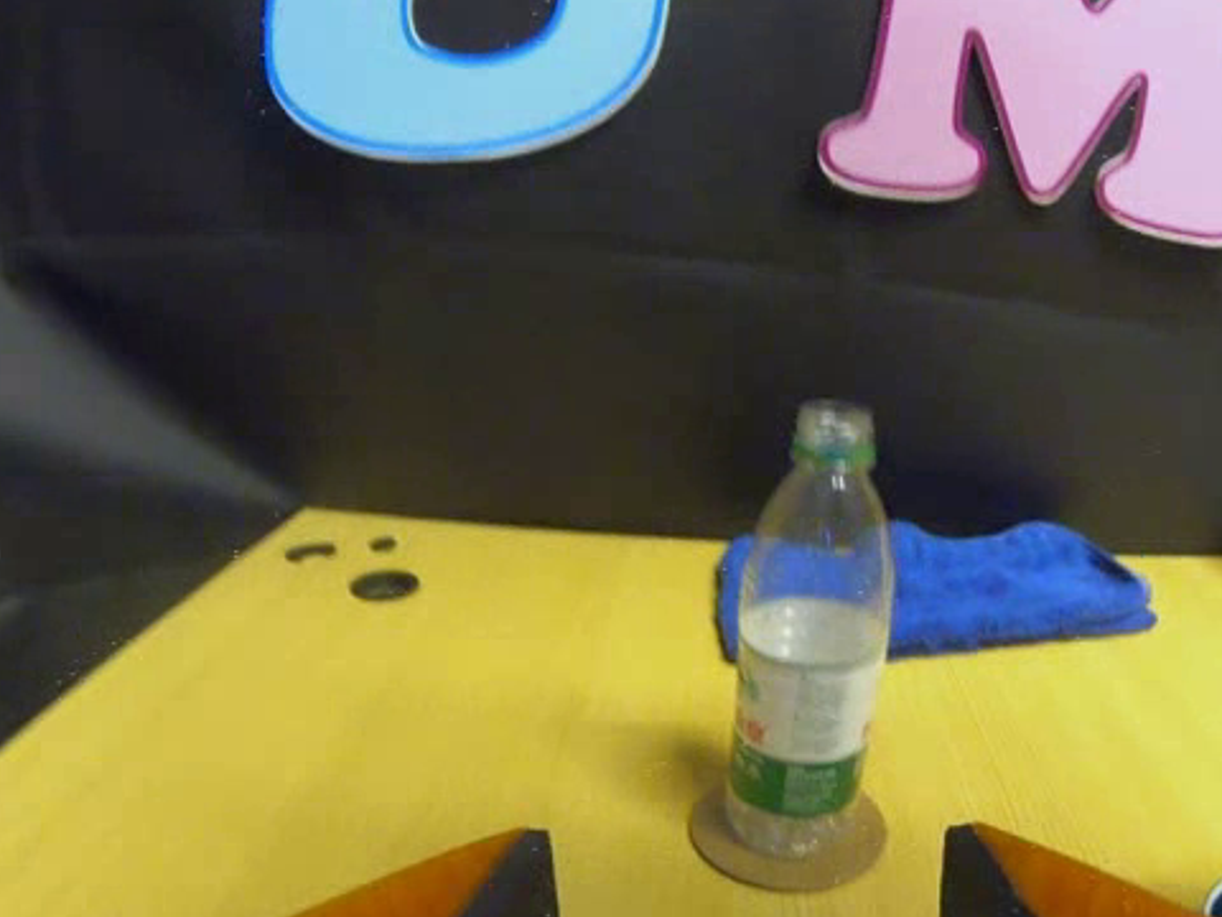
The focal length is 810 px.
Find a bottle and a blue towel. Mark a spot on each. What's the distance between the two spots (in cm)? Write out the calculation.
Bottle: at (818, 566), depth ≈ 13.9 cm
Blue towel: at (1022, 587), depth ≈ 26.4 cm
Difference in the image plane ≈ 8.8 cm
Depth difference = 26.4 - 13.9 = 12.5 cm
Total distance = √(difference in the image plane² + depth difference²) = √(8.8² + 12.5²) = 15.3 cm
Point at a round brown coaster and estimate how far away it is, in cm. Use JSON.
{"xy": [785, 872], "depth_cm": 15.6}
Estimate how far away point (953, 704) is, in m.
0.22
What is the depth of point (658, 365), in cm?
27.1
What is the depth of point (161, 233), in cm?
23.4
